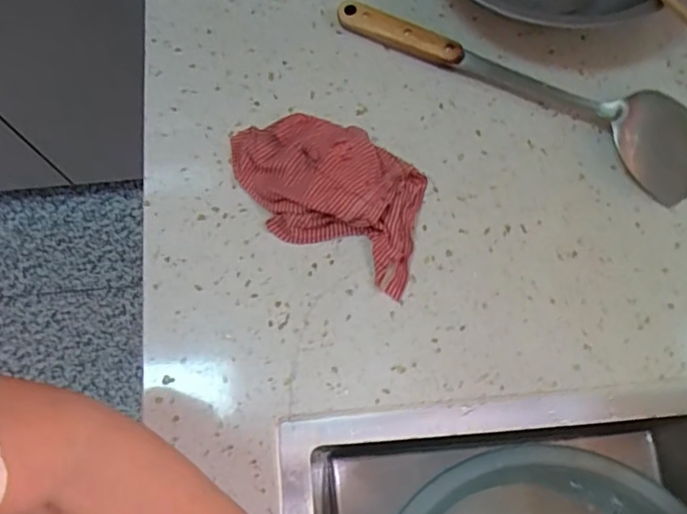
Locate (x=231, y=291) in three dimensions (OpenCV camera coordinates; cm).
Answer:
(-9.7, 3.0, 51.2)

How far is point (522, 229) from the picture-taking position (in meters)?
0.52

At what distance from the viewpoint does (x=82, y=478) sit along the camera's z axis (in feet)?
0.93

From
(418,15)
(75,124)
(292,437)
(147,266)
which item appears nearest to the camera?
(292,437)

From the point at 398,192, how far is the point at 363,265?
7.3cm

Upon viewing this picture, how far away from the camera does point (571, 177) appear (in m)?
0.54

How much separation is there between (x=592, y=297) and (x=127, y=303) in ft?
3.53

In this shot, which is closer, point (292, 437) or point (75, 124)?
point (292, 437)

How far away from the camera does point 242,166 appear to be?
54.0 cm

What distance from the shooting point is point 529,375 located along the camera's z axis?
19.18 inches

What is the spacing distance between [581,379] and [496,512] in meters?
0.22

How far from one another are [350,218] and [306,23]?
217 mm

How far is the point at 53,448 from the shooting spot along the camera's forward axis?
28.2cm

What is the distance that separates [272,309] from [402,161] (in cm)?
17.7

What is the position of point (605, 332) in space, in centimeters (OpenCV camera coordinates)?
(22.3, 6.5, 49.8)

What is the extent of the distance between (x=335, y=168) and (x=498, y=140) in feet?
0.53

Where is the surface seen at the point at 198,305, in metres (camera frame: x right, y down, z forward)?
(-0.125, 0.042, 0.511)

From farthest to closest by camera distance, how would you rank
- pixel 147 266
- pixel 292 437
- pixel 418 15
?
pixel 418 15, pixel 147 266, pixel 292 437

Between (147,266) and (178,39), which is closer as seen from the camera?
(147,266)

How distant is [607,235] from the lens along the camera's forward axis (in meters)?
0.52

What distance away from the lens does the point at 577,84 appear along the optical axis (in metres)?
0.56

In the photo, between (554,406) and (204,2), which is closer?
(554,406)

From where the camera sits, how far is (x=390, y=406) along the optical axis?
0.48 metres
